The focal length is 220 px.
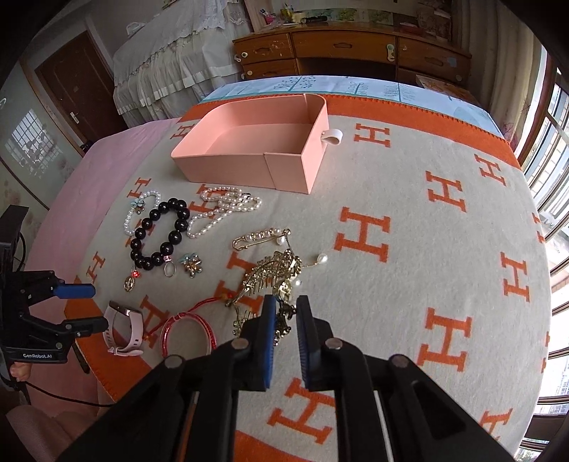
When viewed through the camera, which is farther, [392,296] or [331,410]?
[392,296]

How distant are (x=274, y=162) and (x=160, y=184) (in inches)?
8.01

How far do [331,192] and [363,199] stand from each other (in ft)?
0.10

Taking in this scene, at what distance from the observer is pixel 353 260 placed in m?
0.17

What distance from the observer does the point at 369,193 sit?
0.639 feet

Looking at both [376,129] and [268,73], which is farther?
[268,73]

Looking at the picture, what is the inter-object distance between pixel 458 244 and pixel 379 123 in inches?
7.61

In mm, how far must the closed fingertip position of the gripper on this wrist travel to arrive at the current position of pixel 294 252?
62

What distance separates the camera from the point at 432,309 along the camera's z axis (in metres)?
0.14

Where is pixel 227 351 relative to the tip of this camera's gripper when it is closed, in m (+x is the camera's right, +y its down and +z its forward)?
(-0.023, 0.004, -0.056)

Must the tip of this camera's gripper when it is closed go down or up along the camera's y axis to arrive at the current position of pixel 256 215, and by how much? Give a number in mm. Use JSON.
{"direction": "up", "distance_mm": 65}

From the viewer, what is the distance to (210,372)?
0.198 ft

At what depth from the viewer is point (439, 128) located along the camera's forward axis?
0.733 feet

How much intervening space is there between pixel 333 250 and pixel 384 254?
0.142ft

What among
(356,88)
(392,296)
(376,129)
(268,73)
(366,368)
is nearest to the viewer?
(366,368)

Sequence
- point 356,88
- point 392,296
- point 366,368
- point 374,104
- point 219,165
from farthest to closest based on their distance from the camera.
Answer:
1. point 356,88
2. point 374,104
3. point 219,165
4. point 392,296
5. point 366,368

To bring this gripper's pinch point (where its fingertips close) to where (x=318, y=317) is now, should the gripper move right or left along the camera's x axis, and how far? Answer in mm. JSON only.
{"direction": "right", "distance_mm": 23}

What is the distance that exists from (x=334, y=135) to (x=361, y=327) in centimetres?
18.2

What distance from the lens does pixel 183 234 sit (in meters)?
0.22

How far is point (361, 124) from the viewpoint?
0.25 metres

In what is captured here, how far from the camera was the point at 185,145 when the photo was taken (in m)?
0.25

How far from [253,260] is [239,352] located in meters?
0.12

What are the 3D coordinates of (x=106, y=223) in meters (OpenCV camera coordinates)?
(-0.310, -0.039, 0.283)

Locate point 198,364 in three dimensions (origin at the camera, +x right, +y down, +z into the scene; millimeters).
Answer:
(-33, 45, 68)

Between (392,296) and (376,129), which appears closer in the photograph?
(392,296)

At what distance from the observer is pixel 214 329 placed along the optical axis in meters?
0.17

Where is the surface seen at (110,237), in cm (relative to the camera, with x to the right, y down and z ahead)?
(-27.3, -1.1, 26.0)
